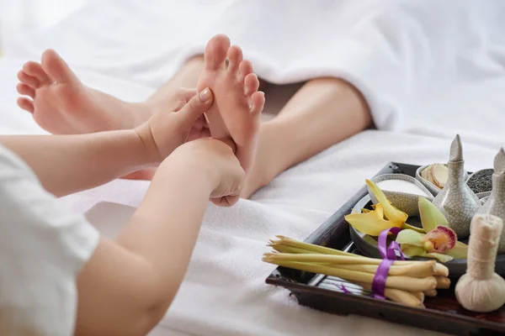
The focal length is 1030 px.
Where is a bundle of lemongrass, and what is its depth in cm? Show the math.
Position in the image: (364, 270)
Opposite edges: (266, 253), (448, 286)
Size in the image = √((448 − 266)² + (286 − 253)²) = 185 px
Physical size ≈ 20.1 cm
Depth = focal length × physical size ÷ size in the image = 1030 × 20.1 ÷ 185 = 111.9 cm
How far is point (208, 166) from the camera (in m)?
1.219
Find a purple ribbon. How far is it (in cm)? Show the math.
Position in the image: (385, 261)
Opposite edges: (377, 298), (393, 228)
Size in the image = √((393 − 377)² + (298 − 228)²) = 72 px
Physical size ≈ 7.9 cm
Depth = focal length × physical size ÷ size in the image = 1030 × 7.9 ÷ 72 = 113.0 cm
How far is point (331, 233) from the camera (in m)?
1.232
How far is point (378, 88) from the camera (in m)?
1.716
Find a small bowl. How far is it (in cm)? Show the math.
Position in the image: (401, 196)
Opposite edges: (371, 180), (430, 201)
Size in the image = √((430 − 371)² + (201 − 180)²) = 63 px
Physical size ≈ 7.6 cm
Depth = focal length × physical size ÷ size in the image = 1030 × 7.6 ÷ 63 = 124.3 cm
